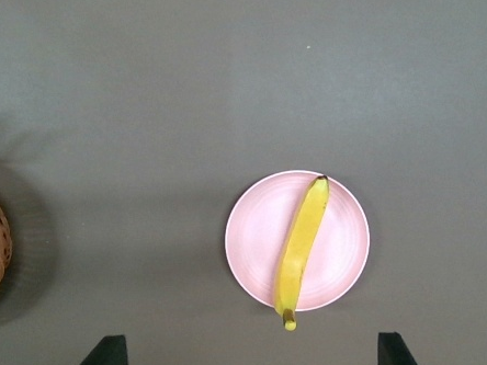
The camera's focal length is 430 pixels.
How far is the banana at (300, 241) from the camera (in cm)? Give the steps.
Physical size ≈ 18.4 cm
Endpoints: (281, 316), (317, 178)
Apparent size = √((317 - 281)² + (316 - 178)²) = 143 px
Depth = focal length · physical size / apparent size = 430 · 18.4 / 143 = 55.3 cm
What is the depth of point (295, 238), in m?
0.56
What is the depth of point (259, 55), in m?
0.57
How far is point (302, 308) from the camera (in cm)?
59.5
